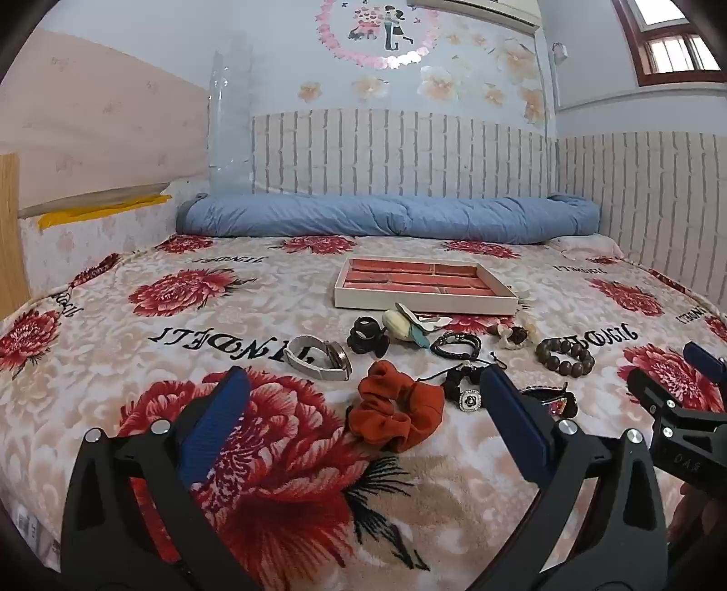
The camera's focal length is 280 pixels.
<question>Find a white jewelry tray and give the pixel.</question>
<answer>(423, 305)</answer>
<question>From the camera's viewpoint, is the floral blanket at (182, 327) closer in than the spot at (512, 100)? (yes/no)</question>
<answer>yes</answer>
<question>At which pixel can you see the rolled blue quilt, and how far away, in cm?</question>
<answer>(386, 217), 105.7 centimeters</answer>
